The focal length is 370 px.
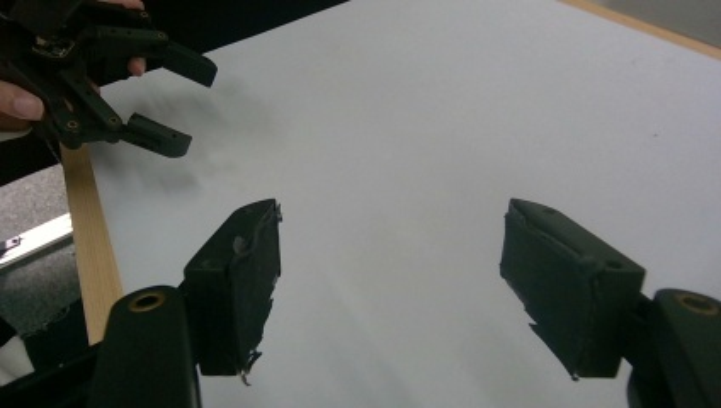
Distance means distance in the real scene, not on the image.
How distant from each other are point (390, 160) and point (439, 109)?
72 millimetres

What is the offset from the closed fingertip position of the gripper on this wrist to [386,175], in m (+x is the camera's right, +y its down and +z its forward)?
(0.011, -0.027, 0.160)

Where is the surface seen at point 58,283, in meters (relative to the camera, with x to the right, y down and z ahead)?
(-0.797, 0.211, 0.970)

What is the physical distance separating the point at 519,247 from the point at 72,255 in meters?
1.256

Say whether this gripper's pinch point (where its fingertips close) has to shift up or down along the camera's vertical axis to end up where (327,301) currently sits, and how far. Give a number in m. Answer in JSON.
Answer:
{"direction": "down", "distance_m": 0.051}

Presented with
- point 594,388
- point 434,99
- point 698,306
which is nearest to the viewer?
point 698,306

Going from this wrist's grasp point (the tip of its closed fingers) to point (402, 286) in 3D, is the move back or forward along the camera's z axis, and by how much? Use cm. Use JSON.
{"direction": "forward", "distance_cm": 10.6}

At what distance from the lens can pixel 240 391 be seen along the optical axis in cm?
19.1

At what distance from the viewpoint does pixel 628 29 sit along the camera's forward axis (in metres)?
0.366

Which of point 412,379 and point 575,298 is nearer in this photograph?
point 575,298

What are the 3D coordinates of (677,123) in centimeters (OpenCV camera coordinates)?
(24.5, -6.2, 28.2)

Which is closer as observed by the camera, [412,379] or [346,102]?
[412,379]

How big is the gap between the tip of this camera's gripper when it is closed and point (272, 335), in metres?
0.130

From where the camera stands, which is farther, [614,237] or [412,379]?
[614,237]

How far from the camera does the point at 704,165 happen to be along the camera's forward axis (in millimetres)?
256

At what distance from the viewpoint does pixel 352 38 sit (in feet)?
1.304

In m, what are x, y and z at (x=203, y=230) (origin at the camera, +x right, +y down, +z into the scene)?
(-0.109, 0.019, 0.256)

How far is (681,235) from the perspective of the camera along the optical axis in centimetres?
22.6

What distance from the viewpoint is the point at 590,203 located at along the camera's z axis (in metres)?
0.245

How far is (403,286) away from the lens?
219 millimetres

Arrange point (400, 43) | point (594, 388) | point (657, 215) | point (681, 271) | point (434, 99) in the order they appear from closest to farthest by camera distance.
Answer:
point (594, 388), point (681, 271), point (657, 215), point (434, 99), point (400, 43)

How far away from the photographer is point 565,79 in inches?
12.82

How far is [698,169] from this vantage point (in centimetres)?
25.4

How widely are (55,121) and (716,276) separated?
0.404m

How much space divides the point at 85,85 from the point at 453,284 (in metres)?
0.267

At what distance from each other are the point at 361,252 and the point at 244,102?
19.6 cm

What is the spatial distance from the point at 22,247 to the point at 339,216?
1.183 metres
